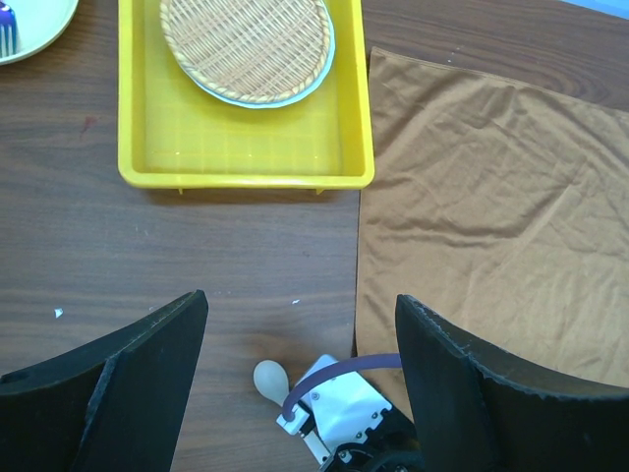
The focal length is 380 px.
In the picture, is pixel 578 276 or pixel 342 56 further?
pixel 578 276

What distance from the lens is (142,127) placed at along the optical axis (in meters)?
0.39

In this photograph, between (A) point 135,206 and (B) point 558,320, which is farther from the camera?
(B) point 558,320

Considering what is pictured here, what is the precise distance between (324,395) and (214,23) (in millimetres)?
383

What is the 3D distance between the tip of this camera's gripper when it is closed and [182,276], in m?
0.29

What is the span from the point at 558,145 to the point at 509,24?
19.7cm

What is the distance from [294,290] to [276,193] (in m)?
0.11

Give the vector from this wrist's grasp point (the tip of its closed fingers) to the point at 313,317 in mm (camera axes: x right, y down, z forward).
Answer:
(-1, 64, 287)

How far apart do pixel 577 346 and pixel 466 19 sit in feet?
1.63

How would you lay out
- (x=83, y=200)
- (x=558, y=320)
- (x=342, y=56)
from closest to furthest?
(x=83, y=200) → (x=342, y=56) → (x=558, y=320)

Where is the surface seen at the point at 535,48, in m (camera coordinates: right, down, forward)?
(0.329, -0.293, 0.583)

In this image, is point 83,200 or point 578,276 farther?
point 578,276

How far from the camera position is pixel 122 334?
0.10 meters

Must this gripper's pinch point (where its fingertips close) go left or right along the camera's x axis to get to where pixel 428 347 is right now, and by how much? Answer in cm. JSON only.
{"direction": "right", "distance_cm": 3.8}

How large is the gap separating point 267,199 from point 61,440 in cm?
38.0

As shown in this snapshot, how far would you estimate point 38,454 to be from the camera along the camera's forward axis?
0.197ft

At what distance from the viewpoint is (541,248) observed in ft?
1.78

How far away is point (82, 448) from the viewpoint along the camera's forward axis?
7.0 centimetres

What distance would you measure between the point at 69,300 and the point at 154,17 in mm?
313

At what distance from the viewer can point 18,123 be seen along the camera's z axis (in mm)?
371

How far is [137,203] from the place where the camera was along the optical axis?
1.295 ft

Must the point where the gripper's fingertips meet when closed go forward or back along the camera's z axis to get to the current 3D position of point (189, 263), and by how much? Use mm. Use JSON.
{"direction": "forward", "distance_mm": 255}

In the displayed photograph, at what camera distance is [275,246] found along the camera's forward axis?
0.43 meters

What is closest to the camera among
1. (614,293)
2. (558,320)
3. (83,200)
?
(83,200)

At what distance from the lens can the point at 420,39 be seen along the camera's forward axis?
52.2 centimetres

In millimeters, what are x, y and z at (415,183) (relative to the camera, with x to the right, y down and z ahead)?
(121, -72, 493)

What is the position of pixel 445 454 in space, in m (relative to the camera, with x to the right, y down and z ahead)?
(0.030, 0.052, 0.092)
